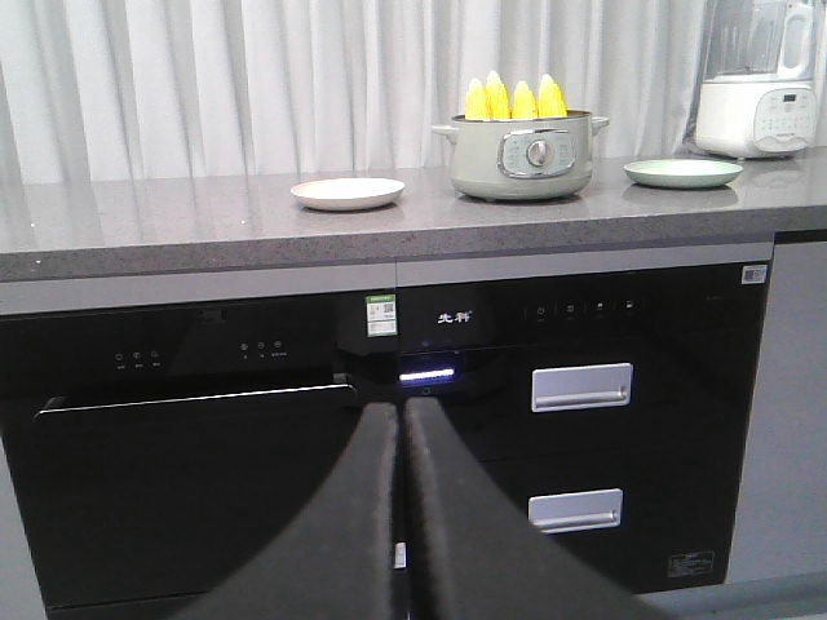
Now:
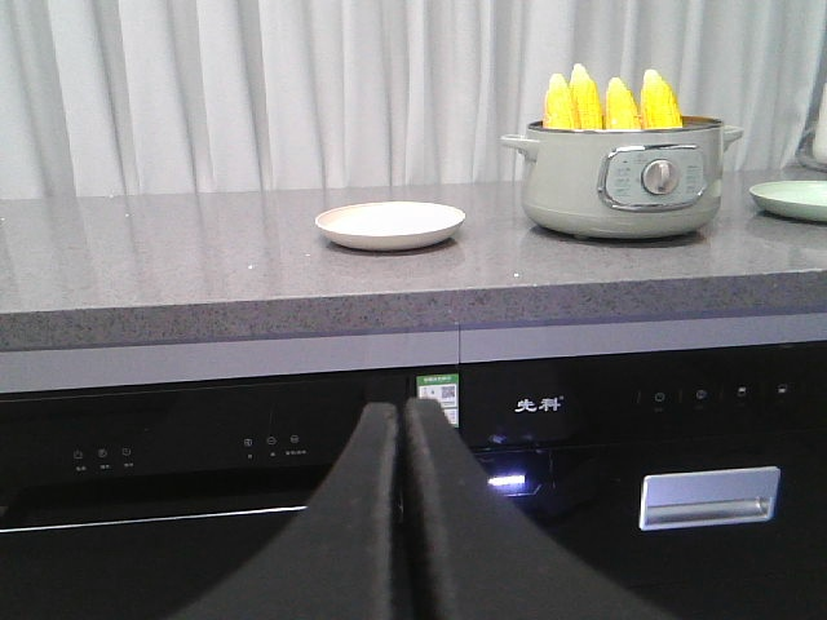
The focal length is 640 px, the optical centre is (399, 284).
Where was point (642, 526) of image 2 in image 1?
[534, 409]
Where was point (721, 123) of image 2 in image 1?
[590, 114]
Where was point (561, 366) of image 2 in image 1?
[469, 288]
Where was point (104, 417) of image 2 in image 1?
[139, 328]
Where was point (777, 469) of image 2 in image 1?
[630, 365]
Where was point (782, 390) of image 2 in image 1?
[629, 305]
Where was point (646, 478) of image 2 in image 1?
[534, 372]
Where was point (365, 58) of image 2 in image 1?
[330, 66]
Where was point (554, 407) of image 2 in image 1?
[466, 319]
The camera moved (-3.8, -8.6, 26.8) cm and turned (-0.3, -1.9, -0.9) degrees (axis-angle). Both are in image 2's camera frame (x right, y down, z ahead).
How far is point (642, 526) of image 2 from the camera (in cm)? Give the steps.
Match in image 1: (534, 409)
Lens distortion: small
With the camera's turn undone = (534, 409) rotated by (0.3, 1.9, 0.9) degrees = (554, 409)
Disparity in y = 409 − 526 = -117 px
Pixels from centre = 409 − 284 = 125 px
Depth = (focal length × move down − pixels from centre × move ahead) / disparity = (640 × (-8.6) − 125 × 26.8) / (-117) = (-5504 − 3350) / (-117) = -8854 / (-117) = 75.7 cm
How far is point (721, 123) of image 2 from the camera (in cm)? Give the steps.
Match in image 1: (590, 114)
Lens distortion: small
With the camera's turn undone = (590, 114) rotated by (0.3, 1.9, 0.9) degrees = (616, 112)
Disparity in x = 616 − 721 = -105 px
Pixels from centre = 616 − 399 = 217 px
Depth = (focal length × move right − pixels from centre × move ahead) / disparity = (640 × (-3.8) − 217 × 26.8) / (-105) = (-2432 − 5815.6) / (-105) = -8247.6 / (-105) = 78.5 cm
